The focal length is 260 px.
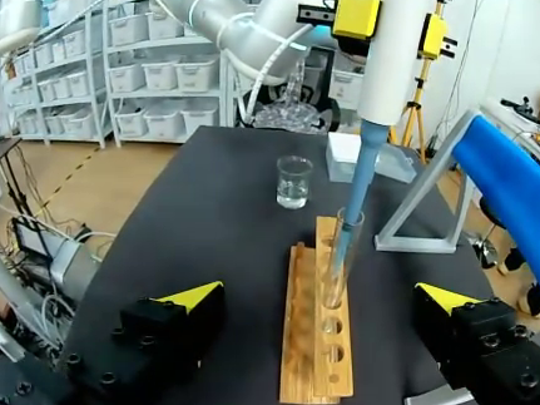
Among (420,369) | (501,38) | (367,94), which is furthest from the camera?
(501,38)

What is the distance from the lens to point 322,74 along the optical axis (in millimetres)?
1511

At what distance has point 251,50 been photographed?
0.335 metres

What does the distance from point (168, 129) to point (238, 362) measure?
2.084m

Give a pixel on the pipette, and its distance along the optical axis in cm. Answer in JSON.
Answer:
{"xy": [397, 14], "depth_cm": 9.0}

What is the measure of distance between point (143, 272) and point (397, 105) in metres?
0.411

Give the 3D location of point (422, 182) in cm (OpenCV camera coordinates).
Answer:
(22.3, -2.9, 34.1)

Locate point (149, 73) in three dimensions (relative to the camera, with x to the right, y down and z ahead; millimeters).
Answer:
(-999, -984, 1765)

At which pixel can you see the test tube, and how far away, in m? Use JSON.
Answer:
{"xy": [340, 265], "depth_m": 0.218}

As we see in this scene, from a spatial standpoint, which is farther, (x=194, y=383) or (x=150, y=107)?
(x=150, y=107)

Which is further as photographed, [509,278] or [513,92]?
[513,92]

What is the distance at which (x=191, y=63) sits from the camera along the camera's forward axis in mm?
1687

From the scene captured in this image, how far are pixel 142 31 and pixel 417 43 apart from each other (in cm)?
227.0

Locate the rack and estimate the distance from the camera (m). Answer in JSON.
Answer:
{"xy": [316, 340], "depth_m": 0.229}

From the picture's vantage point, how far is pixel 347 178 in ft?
1.896

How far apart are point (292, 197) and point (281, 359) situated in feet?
0.955

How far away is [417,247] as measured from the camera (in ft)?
1.351

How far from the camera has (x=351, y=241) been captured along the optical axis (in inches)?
7.71

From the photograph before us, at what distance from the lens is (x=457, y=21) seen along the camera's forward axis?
4.891 feet

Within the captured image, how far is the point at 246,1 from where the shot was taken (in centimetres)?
162.1
